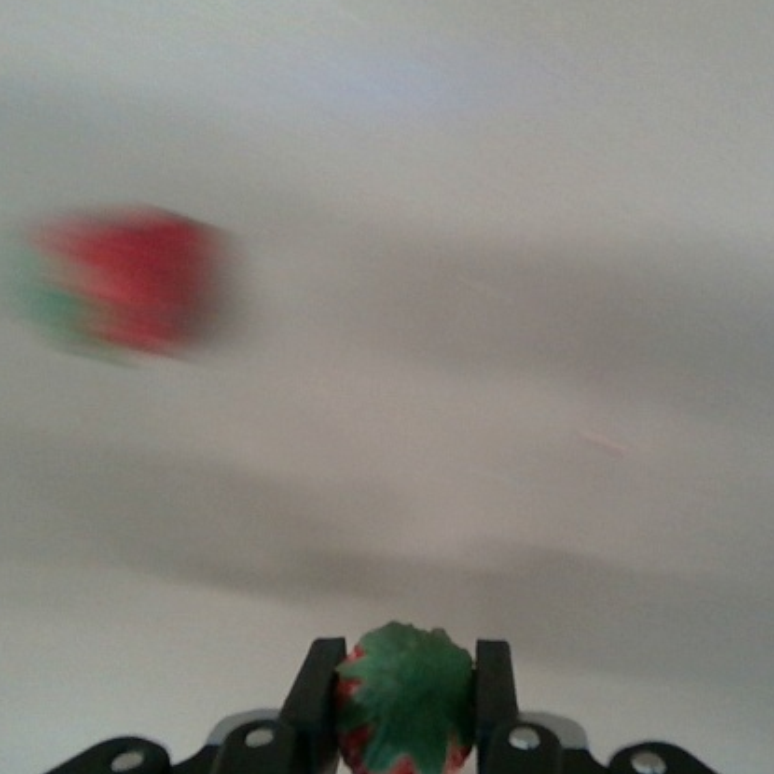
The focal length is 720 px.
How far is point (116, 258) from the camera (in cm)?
16.1
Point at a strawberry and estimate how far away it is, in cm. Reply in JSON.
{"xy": [405, 683], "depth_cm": 13.2}
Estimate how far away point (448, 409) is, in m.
0.188
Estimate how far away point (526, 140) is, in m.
0.164
